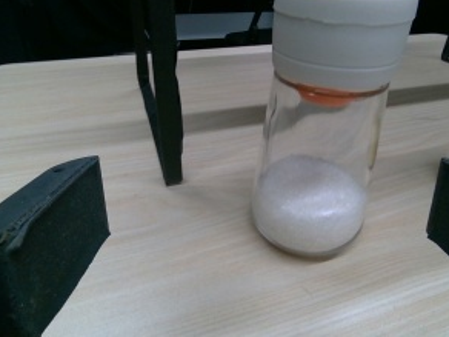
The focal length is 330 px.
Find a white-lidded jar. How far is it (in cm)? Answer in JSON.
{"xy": [343, 17], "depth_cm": 11.9}
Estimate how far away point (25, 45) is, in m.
1.383
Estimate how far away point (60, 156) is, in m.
0.273
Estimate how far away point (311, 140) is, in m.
0.155
